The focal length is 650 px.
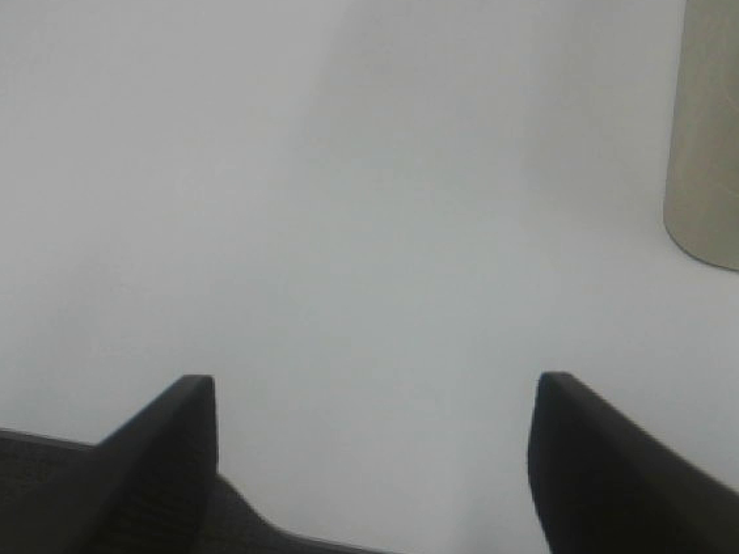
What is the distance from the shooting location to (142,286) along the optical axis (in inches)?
15.10

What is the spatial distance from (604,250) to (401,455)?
17.1cm

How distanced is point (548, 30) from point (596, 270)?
206 millimetres

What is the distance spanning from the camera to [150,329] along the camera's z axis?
0.370 m

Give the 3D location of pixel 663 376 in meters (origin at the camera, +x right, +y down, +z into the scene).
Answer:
(0.154, 0.052, 0.348)

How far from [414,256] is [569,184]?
112 mm

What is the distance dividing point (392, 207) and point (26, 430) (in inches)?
9.23

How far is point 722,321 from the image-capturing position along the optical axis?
0.363 metres

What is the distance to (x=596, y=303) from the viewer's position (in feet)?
1.215

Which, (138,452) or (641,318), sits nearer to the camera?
(138,452)

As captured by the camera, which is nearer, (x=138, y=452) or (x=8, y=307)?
(x=138, y=452)

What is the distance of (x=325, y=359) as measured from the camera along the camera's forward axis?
0.358 metres

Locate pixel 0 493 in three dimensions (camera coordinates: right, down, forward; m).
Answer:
(-0.180, 0.105, 0.328)

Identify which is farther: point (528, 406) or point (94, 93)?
point (94, 93)

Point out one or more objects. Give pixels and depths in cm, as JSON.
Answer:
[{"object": "white table", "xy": [346, 156], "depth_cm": 42.8}]

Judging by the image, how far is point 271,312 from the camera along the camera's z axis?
373 millimetres

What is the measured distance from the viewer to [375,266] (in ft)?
1.267

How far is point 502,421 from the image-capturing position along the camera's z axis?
1.112 feet
